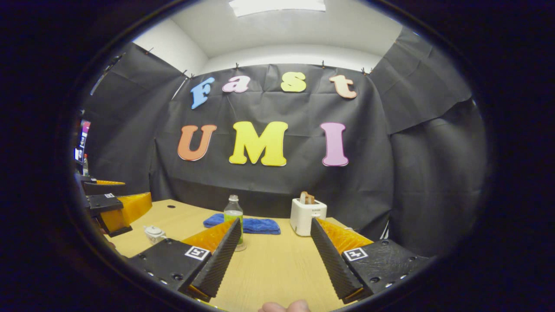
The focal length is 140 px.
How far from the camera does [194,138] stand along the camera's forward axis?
89.3 centimetres

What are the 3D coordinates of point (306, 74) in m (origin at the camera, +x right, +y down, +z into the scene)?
(0.250, -0.858, 1.002)

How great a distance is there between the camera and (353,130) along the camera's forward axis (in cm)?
76.8

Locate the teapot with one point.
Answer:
(155, 234)

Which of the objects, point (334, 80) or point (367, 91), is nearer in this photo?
point (367, 91)

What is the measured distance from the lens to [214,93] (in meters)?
1.00

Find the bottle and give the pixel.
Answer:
[233, 215]

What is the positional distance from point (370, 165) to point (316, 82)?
2.803 ft

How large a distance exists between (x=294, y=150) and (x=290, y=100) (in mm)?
432

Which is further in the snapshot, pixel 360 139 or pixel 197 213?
pixel 360 139

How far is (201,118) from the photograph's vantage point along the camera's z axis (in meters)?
0.94

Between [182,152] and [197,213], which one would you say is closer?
[197,213]

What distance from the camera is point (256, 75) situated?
1035mm

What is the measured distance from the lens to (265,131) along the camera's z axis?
0.85 metres

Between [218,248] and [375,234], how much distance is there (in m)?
0.97

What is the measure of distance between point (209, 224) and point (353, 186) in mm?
790

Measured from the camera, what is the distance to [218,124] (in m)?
0.90

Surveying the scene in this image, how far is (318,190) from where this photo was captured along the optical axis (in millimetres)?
744

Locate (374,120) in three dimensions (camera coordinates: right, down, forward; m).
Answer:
(0.678, -0.312, 0.764)
